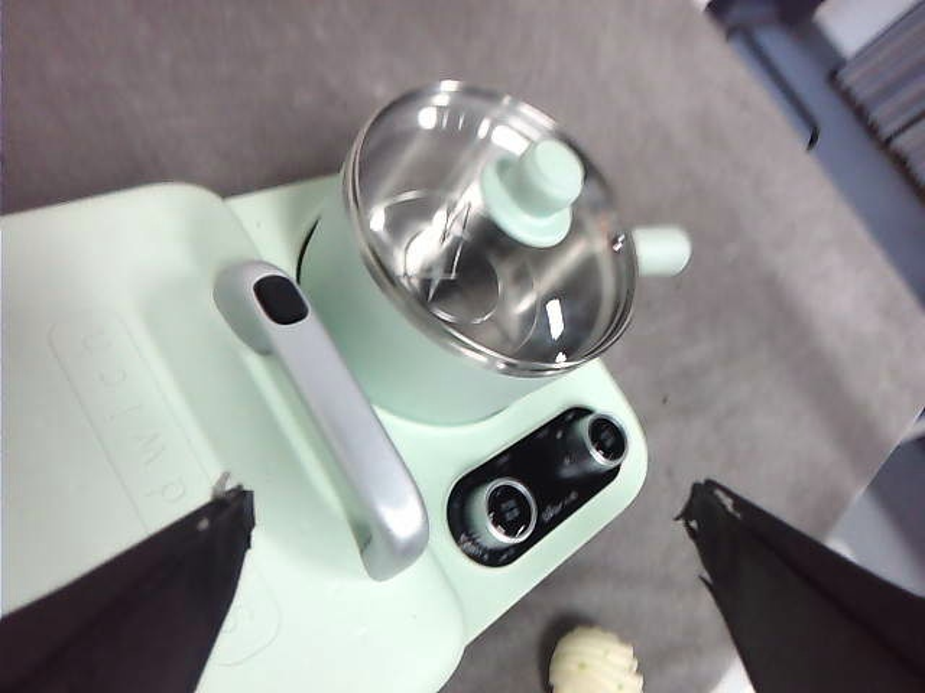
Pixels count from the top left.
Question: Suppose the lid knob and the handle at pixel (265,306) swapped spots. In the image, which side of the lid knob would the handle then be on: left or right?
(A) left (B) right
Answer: B

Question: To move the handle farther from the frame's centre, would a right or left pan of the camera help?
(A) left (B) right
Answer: B

